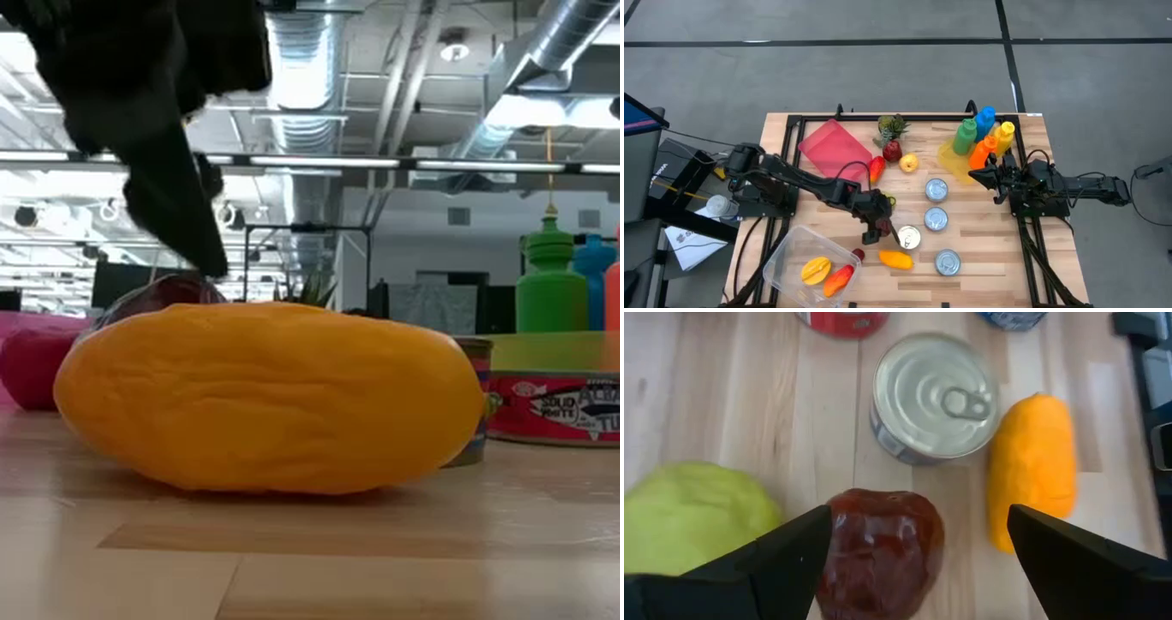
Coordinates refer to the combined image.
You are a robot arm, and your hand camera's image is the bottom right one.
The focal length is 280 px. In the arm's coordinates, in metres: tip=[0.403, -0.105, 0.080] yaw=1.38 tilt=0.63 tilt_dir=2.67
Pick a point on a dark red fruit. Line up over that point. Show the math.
Dark red fruit: at (880, 547)
Spot straight below the gripper: (890, 527)
Offset right in the picture ≈ -0.016 m
Offset up in the picture ≈ -0.011 m
Picture right, in the arm's axes = (cos(yaw), sin(yaw)) = (cos(1.38), sin(1.38)) = (0.190, 0.982)
Picture up, in the arm's axes = (-sin(yaw), cos(yaw)) = (-0.982, 0.190)
Move = offset right · picture right + offset up · picture up = -0.016 · (0.190, 0.982) + (-0.011) · (-0.982, 0.190) = (0.008, -0.018) m
Target = tip + move = (0.403, -0.105) + (0.008, -0.018) = (0.411, -0.123) m
Distance to move = √(0.008² + (-0.018)²) = 0.01970 m
Lined up before the move (within 0.02 m)? 0.01970 < 0.02, so yes
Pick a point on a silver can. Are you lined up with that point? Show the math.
Silver can: at (937, 397)
Spot straight below the gripper: (890, 527)
Offset right in the picture ≈ 0.022 m
Offset up in the picture ≈ 0.078 m
Picture right, in the arm's axes = (cos(yaw), sin(yaw)) = (cos(1.38), sin(1.38)) = (0.190, 0.982)
Picture up, in the arm's axes = (-sin(yaw), cos(yaw)) = (-0.982, 0.190)
Move = offset right · picture right + offset up · picture up = 0.022 · (0.190, 0.982) + 0.078 · (-0.982, 0.190) = (-0.072, 0.036) m
Target = tip + move = (0.403, -0.105) + (-0.072, 0.036) = (0.331, -0.069) m
Distance to move = √((-0.072)² + 0.036²) = 0.080 m
Lined up (within 0.02 m)? 0.080 ≥ 0.02, so no
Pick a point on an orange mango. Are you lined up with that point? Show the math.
Orange mango: at (1034, 466)
Spot straight below the gripper: (890, 527)
Offset right in the picture ≈ 0.087 m
Offset up in the picture ≈ 0.038 m
Picture right, in the arm's axes = (cos(yaw), sin(yaw)) = (cos(1.38), sin(1.38)) = (0.190, 0.982)
Picture up, in the arm's axes = (-sin(yaw), cos(yaw)) = (-0.982, 0.190)
Move = offset right · picture right + offset up · picture up = 0.087 · (0.190, 0.982) + 0.038 · (-0.982, 0.190) = (-0.021, 0.093) m
Target = tip + move = (0.403, -0.105) + (-0.021, 0.093) = (0.382, -0.012) m
Distance to move = √((-0.021)² + 0.093²) = 0.095 m
Lined up (within 0.02 m)? 0.095 ≥ 0.02, so no
